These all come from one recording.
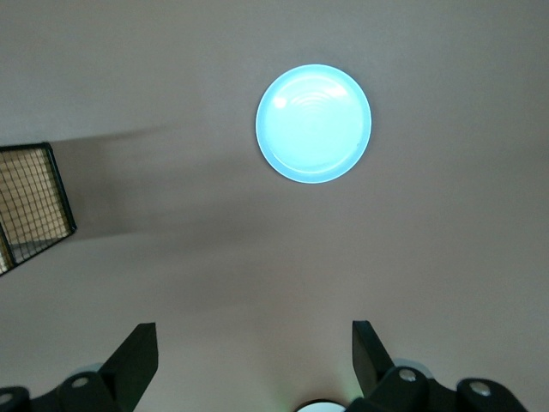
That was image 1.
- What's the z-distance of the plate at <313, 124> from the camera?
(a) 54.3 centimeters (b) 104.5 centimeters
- (a)
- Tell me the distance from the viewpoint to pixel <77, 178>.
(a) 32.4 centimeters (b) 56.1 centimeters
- (b)
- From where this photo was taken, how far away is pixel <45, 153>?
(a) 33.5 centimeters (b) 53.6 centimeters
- (b)
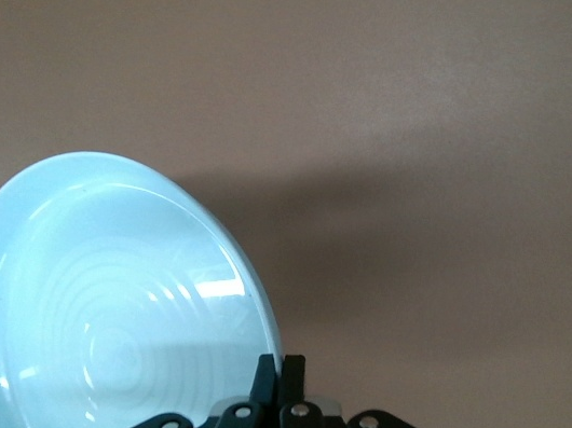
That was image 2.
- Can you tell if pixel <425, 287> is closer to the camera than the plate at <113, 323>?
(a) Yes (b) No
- (b)
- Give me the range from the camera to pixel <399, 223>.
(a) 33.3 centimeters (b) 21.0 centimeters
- (a)
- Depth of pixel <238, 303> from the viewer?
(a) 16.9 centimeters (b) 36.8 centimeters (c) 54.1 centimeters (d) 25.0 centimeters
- (a)
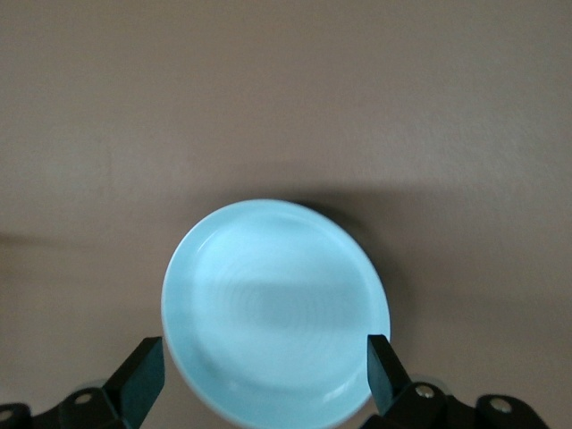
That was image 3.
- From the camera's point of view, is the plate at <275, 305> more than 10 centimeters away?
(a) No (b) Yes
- (b)
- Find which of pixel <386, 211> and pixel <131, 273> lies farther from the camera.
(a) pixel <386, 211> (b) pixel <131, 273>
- (b)
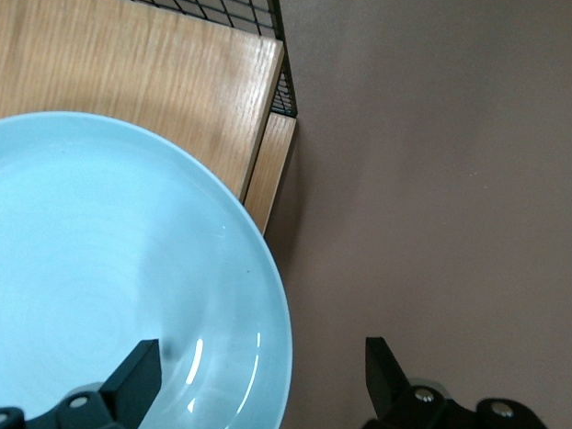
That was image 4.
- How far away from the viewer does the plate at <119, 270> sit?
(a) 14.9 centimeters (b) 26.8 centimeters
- (a)
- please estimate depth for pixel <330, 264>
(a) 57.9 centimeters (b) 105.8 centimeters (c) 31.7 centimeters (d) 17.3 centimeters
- (c)
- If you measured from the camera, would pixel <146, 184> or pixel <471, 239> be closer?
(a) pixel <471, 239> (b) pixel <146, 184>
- (b)
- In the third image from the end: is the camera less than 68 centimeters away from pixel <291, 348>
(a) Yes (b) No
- (a)
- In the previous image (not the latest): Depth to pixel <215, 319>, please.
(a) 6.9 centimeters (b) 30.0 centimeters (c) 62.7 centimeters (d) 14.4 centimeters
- (b)
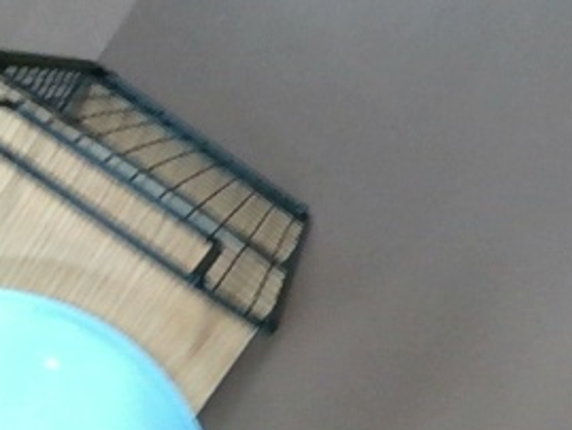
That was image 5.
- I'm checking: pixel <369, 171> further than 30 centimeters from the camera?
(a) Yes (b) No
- (a)
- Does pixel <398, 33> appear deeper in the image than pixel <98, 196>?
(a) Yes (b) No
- (a)
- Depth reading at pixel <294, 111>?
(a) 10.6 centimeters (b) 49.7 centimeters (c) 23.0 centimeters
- (b)
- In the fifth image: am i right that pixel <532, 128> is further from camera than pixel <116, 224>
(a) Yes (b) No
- (a)
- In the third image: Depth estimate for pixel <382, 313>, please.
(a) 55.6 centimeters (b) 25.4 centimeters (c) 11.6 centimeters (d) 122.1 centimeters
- (b)
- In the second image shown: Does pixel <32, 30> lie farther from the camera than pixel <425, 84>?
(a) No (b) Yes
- (b)
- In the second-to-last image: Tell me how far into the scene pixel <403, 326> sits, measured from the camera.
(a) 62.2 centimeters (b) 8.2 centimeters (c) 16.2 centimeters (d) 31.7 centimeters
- (d)
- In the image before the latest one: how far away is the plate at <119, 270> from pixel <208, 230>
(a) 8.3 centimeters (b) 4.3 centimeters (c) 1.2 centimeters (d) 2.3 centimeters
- (b)
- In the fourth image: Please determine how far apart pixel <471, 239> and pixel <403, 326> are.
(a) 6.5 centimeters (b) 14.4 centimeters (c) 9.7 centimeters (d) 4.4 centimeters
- (c)
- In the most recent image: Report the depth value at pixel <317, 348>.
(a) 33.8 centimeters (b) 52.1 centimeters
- (b)
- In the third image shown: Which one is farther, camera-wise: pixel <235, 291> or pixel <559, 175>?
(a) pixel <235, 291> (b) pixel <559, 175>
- (a)
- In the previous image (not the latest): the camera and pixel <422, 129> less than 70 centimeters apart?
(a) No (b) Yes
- (b)
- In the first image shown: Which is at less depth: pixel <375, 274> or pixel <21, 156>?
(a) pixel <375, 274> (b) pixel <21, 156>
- (b)
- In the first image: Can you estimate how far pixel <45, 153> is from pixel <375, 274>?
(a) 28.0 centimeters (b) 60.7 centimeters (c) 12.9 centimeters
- (b)
